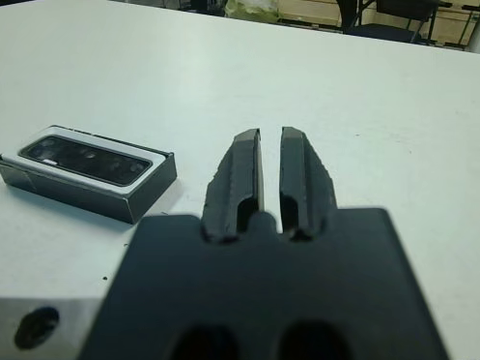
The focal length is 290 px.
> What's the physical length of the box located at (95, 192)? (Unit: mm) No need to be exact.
About 106 millimetres, I think.
